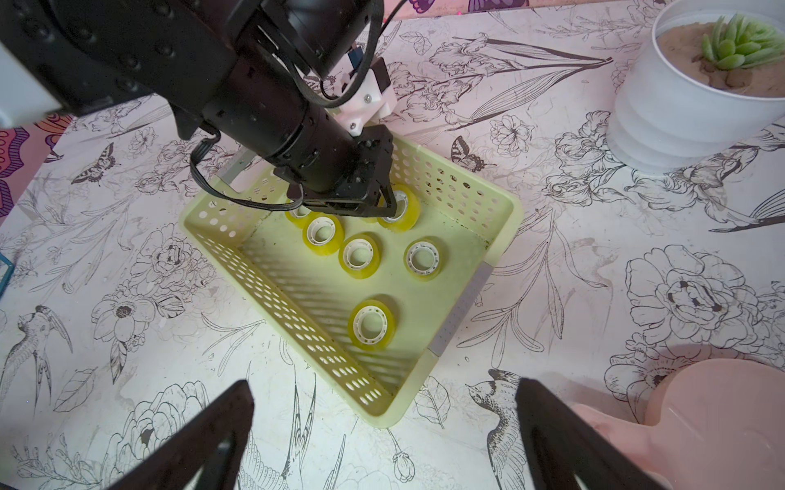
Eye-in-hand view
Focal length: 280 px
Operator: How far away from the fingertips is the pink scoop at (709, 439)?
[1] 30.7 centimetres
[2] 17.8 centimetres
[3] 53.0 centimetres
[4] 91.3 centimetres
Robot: 1
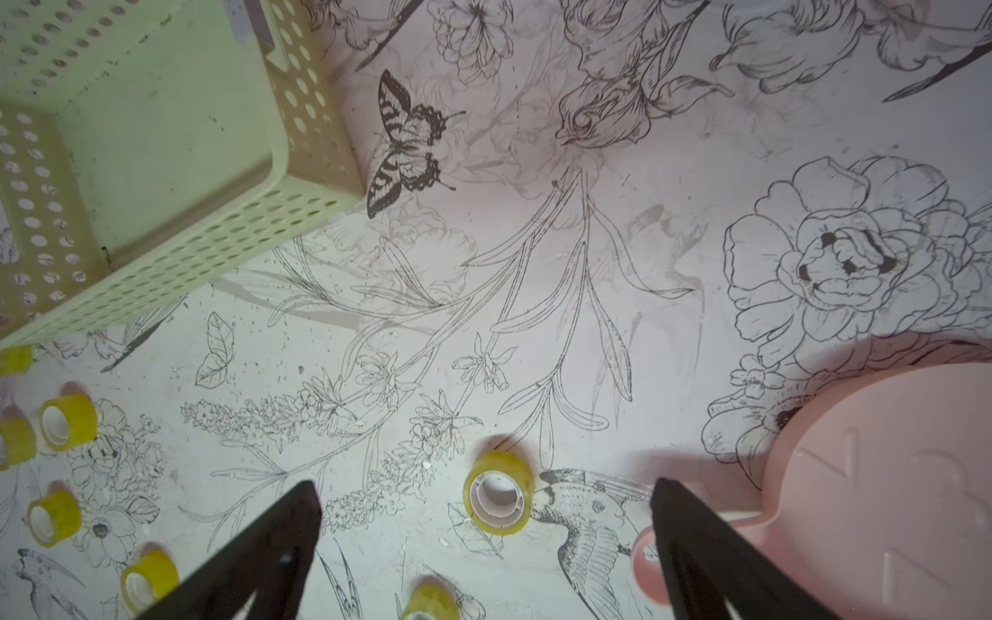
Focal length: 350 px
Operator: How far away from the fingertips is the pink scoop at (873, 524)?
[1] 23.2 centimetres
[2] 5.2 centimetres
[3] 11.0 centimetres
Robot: 1
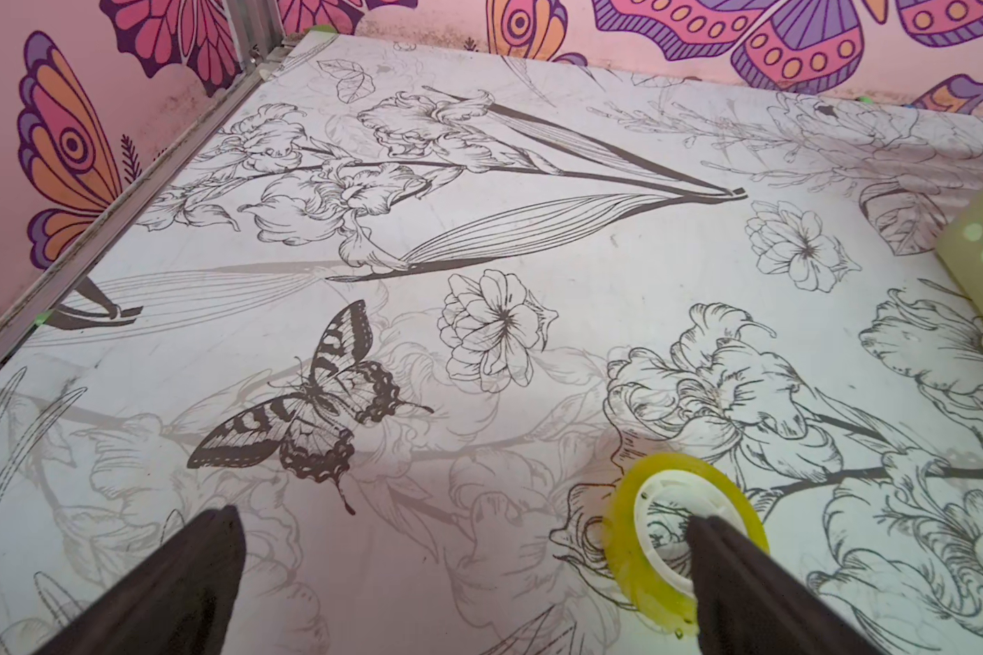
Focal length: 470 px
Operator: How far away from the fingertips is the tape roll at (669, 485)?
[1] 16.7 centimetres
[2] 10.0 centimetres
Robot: 2
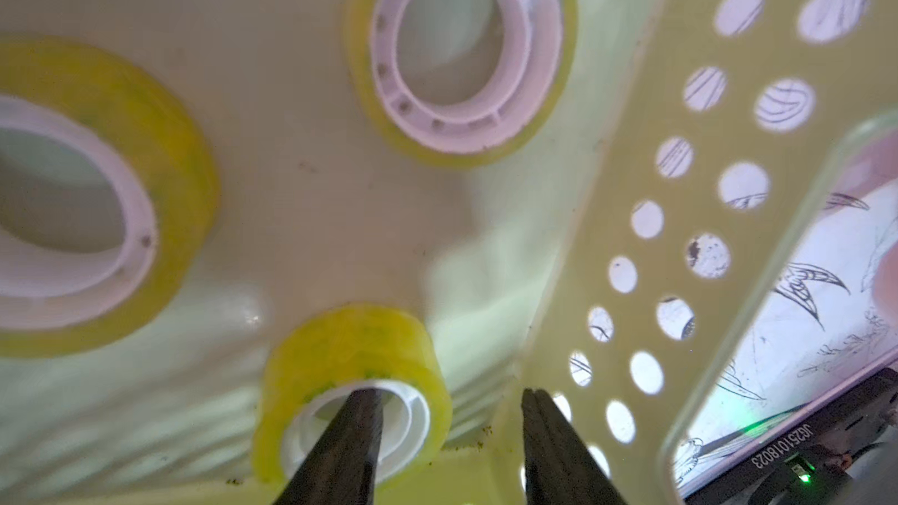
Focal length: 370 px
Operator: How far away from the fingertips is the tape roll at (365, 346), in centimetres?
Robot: 2.9 centimetres
